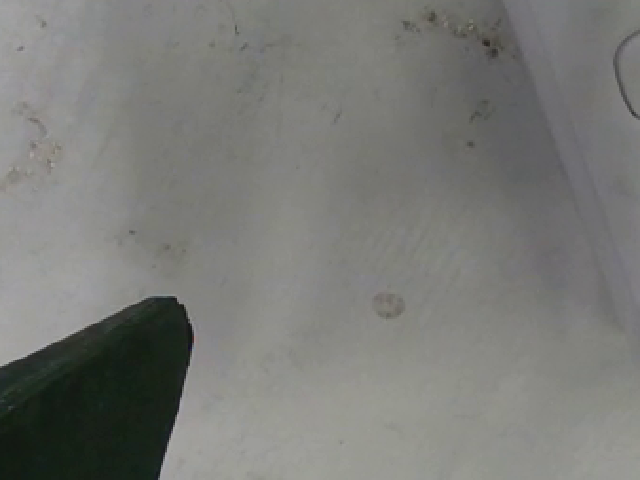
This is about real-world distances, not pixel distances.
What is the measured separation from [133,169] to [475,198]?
68mm

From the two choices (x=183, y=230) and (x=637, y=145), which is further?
(x=183, y=230)

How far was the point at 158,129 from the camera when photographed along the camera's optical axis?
0.163 m

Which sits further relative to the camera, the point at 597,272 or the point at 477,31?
the point at 597,272

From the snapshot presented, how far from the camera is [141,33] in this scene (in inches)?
6.09

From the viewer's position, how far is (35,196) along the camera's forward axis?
171 millimetres

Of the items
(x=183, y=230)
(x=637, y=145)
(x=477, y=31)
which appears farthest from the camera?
(x=183, y=230)

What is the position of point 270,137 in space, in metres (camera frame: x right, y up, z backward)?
(-0.009, 0.020, -0.163)

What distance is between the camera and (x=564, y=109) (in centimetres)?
12.6

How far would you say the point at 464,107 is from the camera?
0.516ft

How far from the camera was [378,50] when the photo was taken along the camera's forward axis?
0.503ft

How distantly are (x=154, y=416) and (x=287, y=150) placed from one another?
2.19 inches

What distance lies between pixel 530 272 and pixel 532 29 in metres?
0.067

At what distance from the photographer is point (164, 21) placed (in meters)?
0.153

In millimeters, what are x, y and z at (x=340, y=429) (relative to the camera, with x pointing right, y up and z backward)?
(6, -45, -196)

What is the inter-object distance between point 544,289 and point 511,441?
0.142 feet

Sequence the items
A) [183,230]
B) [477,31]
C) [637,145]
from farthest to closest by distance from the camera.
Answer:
1. [183,230]
2. [477,31]
3. [637,145]

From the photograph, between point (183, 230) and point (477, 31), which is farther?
point (183, 230)

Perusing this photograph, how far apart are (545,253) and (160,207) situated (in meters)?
0.080

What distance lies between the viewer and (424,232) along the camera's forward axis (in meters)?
0.171

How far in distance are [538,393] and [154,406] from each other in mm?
92

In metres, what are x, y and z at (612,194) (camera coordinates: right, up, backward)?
(0.049, 0.008, -0.131)

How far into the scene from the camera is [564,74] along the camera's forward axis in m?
0.123
